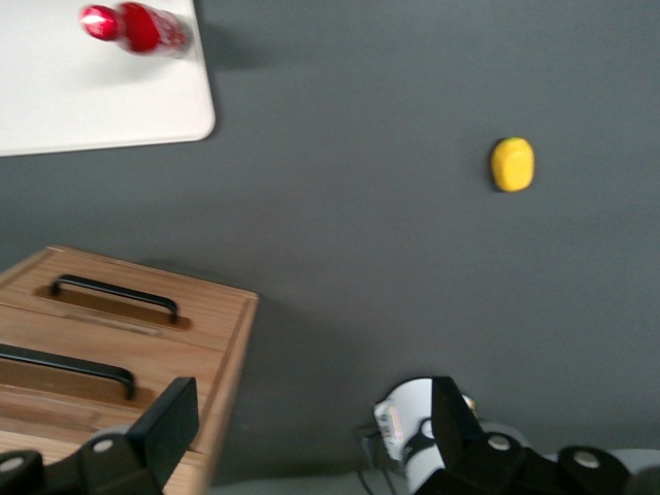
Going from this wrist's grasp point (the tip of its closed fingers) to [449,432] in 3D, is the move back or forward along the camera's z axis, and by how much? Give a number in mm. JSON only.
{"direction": "back", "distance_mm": 42}

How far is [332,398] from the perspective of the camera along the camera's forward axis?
0.786 m

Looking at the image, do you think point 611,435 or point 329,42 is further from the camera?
point 611,435

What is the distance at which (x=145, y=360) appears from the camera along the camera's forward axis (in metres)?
0.467

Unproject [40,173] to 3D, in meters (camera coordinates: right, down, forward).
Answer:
(-0.434, -0.109, 0.580)

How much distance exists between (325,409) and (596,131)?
2.228 ft

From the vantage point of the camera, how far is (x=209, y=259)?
0.648 meters

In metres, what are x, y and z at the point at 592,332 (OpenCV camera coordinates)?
(0.484, 0.160, 0.740)

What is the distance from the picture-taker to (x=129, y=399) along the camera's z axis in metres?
0.413

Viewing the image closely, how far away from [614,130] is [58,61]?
784mm

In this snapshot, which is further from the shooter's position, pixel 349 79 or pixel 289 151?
pixel 289 151

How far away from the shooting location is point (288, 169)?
591 mm

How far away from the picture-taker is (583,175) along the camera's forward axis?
1.999 feet

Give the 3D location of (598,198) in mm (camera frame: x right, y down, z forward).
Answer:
(419, -78, 626)

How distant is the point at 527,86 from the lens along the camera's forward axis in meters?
0.552

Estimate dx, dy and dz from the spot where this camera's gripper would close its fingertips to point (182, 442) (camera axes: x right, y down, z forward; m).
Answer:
(-0.040, 0.010, -0.028)

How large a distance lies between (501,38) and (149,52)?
1.441 ft

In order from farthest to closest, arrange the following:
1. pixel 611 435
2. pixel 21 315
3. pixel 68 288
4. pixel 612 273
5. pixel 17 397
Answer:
1. pixel 611 435
2. pixel 612 273
3. pixel 68 288
4. pixel 21 315
5. pixel 17 397

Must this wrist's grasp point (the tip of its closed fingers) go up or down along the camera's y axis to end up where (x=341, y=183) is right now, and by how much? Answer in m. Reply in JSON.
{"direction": "up", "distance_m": 0.151}

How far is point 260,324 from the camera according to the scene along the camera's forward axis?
2.315 ft

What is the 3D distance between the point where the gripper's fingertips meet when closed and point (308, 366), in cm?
62.0

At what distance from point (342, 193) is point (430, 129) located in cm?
15.8

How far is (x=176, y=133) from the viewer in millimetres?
562

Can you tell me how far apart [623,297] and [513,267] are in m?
0.225

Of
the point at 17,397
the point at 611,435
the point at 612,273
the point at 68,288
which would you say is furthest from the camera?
the point at 611,435

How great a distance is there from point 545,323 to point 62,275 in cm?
78.9

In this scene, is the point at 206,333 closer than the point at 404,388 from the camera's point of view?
Yes
